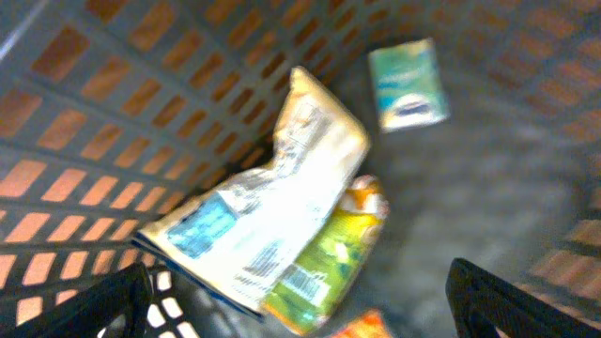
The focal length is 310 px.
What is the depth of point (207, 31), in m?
0.178
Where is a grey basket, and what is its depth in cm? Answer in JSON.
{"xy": [145, 80], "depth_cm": 17.3}
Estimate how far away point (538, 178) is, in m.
0.248
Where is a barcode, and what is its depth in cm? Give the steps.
Pixel: (305, 283)
Edge pixels: (288, 273), (325, 296)
Size in pixels = sqrt((325 - 288)^2 + (296 - 273)^2) = 44 px
Real size: about 3.3 cm
Distance = focal length * real size / size in pixels = 310 * 3.3 / 44 = 23.2 cm
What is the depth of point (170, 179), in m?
0.246
